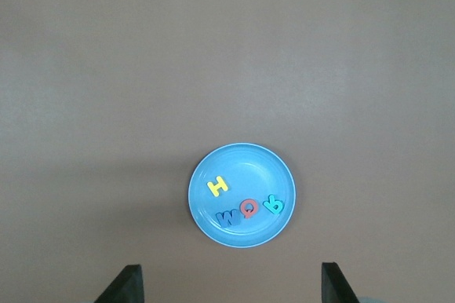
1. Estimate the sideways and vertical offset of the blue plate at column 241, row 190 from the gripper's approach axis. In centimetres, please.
left by 0.7 / down by 5.2
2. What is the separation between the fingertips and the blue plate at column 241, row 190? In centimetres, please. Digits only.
41.3
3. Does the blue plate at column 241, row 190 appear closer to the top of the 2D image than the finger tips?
yes
